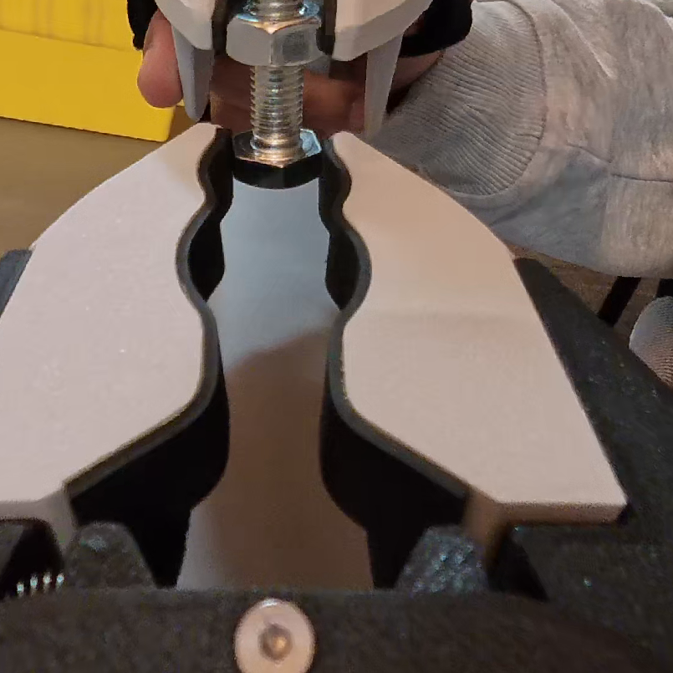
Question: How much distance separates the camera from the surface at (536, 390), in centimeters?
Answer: 7.9 cm

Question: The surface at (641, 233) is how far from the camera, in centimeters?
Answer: 29.8 cm

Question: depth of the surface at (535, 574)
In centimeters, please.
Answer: 6.6 cm

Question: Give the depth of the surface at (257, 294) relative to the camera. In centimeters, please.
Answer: 27.4 cm

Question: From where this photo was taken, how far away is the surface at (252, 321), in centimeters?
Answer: 26.2 cm

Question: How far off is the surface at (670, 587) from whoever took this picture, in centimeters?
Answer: 6.6 cm

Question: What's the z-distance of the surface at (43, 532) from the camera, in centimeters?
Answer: 6.6 cm

